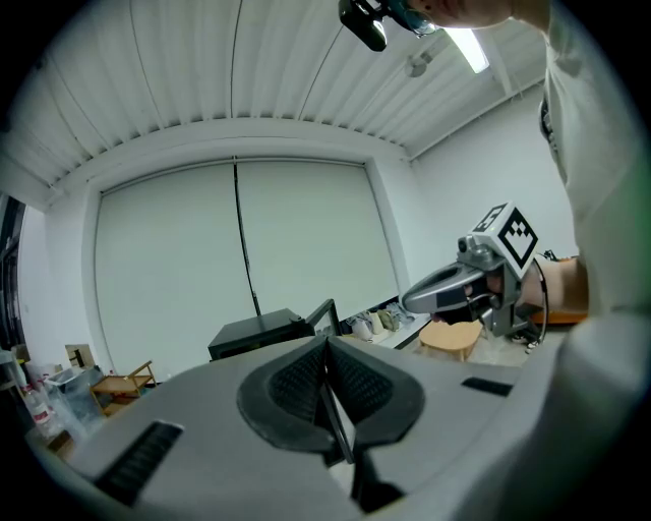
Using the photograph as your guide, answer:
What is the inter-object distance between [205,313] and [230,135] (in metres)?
1.793

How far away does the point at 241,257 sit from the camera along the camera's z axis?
136.9 centimetres

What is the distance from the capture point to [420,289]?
0.594ft

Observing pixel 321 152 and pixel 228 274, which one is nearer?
pixel 228 274

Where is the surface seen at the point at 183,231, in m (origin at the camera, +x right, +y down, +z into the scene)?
(-1.373, -0.287, 1.159)

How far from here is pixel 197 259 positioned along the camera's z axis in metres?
1.196

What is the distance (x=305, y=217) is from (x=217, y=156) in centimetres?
121.6

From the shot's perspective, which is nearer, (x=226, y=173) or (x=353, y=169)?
(x=226, y=173)

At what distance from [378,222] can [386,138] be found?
58.88 inches

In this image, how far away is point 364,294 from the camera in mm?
1833

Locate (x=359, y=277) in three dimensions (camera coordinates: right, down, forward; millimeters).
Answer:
(409, 197, 1830)

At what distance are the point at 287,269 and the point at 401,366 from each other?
151.0 centimetres

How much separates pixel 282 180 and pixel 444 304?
1.860 m

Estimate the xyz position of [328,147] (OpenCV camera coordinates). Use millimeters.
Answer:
(28, -1428, 1663)

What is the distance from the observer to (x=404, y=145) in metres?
2.244

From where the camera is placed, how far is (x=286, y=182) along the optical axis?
63.68 inches

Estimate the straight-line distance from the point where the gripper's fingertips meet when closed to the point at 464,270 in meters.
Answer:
0.178

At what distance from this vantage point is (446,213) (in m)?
2.177

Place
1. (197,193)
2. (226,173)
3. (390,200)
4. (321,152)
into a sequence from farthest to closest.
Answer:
(390,200) → (321,152) → (226,173) → (197,193)

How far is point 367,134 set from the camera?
1.932 metres

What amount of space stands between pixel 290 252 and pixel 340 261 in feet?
1.886

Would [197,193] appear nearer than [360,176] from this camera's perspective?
Yes

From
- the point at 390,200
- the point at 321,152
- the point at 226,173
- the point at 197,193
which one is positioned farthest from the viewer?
the point at 390,200

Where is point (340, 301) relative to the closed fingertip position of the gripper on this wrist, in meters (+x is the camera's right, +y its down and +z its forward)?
(0.154, 0.404, 1.578)

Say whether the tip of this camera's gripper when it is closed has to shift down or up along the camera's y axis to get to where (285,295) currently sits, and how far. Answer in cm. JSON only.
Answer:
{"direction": "down", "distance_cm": 28.8}

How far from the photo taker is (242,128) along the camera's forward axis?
1225mm

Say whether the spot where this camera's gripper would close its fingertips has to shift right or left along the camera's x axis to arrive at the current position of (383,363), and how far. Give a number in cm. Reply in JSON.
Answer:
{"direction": "right", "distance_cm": 2.0}
